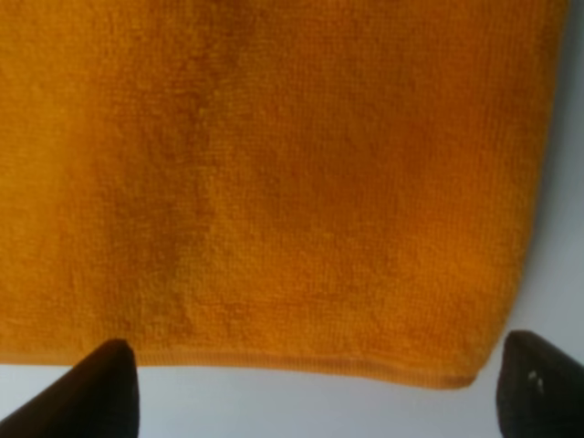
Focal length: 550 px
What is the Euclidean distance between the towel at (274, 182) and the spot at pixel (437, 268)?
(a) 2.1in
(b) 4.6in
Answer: (a)
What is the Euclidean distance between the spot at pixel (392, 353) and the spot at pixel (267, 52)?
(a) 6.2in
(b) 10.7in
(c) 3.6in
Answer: (c)
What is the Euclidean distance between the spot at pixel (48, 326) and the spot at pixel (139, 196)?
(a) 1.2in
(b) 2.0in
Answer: (b)
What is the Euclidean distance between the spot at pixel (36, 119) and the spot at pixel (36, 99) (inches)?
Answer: 0.2in
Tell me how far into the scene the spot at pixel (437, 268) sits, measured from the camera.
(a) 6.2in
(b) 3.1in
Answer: (a)
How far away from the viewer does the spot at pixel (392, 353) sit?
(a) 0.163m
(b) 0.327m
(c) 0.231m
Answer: (a)
